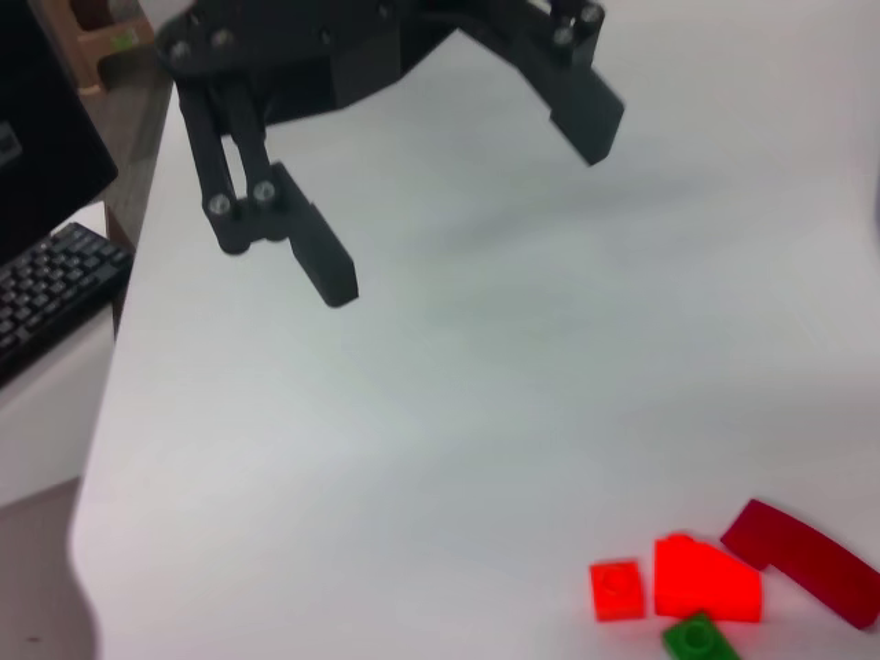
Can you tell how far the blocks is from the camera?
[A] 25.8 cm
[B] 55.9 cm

A

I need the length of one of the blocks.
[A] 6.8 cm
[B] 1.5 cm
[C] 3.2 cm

C

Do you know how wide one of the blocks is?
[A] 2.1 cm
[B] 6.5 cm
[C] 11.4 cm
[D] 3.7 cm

A

